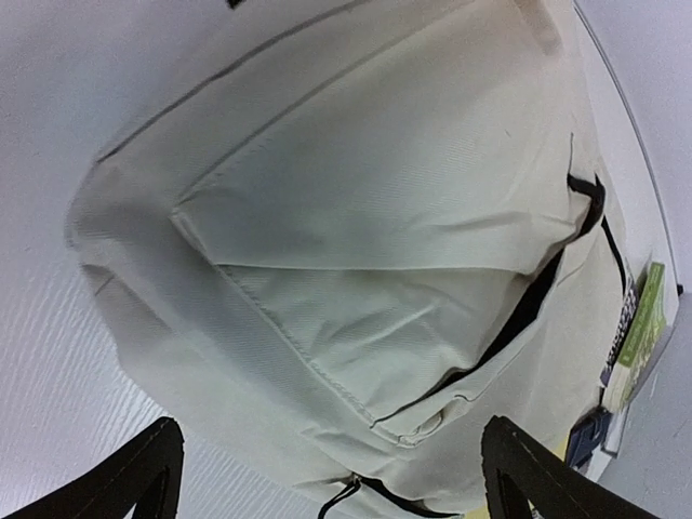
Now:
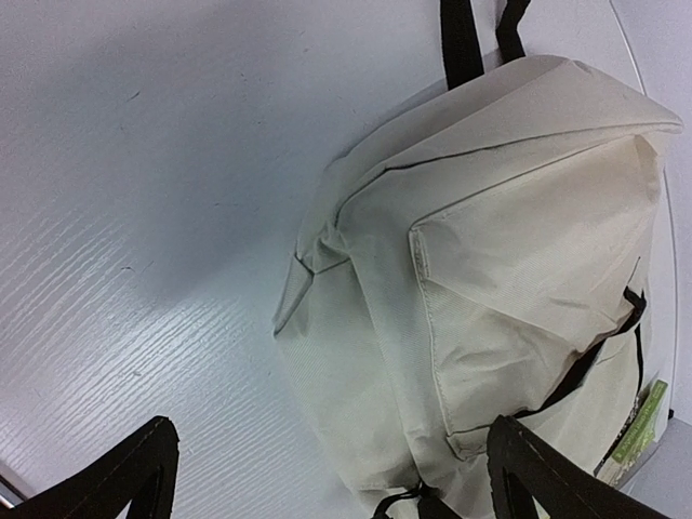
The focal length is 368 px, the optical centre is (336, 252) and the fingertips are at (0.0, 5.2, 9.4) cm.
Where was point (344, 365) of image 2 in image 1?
[182, 378]
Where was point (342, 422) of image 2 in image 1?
[230, 432]
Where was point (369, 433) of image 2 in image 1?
[263, 438]
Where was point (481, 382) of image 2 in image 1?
[377, 355]
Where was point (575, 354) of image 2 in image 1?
[523, 278]
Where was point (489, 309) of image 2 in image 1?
[343, 271]
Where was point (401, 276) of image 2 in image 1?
[180, 271]
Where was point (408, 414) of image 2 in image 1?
[285, 415]
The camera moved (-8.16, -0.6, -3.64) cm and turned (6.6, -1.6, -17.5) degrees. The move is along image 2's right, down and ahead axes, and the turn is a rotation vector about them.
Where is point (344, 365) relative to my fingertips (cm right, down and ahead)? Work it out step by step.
In image 1: (182, 378)
Lens distortion: too large to triangulate
Depth ≈ 17.5 cm
Right of the camera = (x − centre x) × depth / focal length = (344 − 336) × 17.5 / 368 = 0.4 cm
Down from the camera = (y − centre y) × depth / focal length = (365 − 252) × 17.5 / 368 = 5.4 cm
From the fingertips = (right, down, depth) − fingertips = (0.4, 5.4, 17.5) − (0.0, 5.2, 9.4) = (0.4, 0.2, 8.1) cm
Between the fingers? no
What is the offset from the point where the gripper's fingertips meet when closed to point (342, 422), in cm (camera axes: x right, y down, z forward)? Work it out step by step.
In image 1: (230, 432)
Lens distortion: too large to triangulate
Depth ≈ 19.3 cm
Right of the camera ≈ 0.3 cm
Down from the camera ≈ 9.6 cm
From the fingertips = (right, down, depth) − fingertips = (0.3, 9.6, 19.3) − (0.0, 5.2, 9.4) = (0.3, 4.4, 9.9) cm
Between the fingers? no
